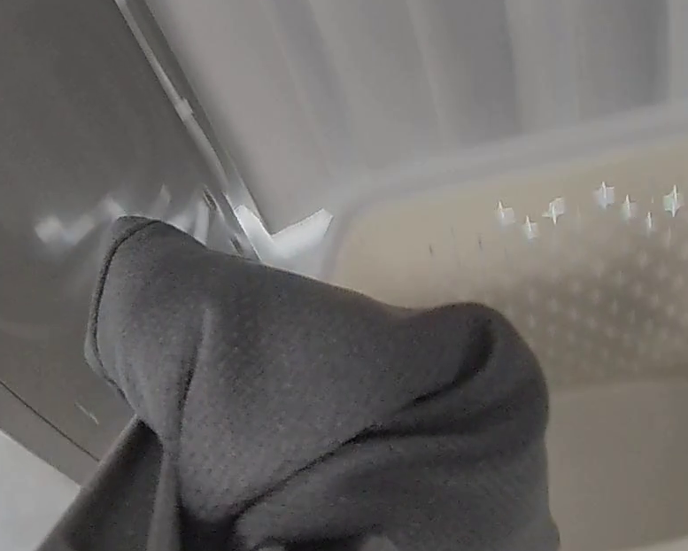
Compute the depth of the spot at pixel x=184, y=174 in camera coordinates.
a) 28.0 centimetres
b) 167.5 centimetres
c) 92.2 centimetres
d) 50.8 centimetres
d) 50.8 centimetres
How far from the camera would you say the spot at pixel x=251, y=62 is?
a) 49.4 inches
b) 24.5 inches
b) 24.5 inches
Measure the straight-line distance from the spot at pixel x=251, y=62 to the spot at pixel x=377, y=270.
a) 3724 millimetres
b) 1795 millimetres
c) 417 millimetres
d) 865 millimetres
c) 417 millimetres
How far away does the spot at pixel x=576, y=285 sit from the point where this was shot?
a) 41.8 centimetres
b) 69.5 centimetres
a) 41.8 centimetres
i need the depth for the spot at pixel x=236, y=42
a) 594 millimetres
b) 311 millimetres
a) 594 millimetres
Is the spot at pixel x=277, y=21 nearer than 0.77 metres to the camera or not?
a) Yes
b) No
a) Yes
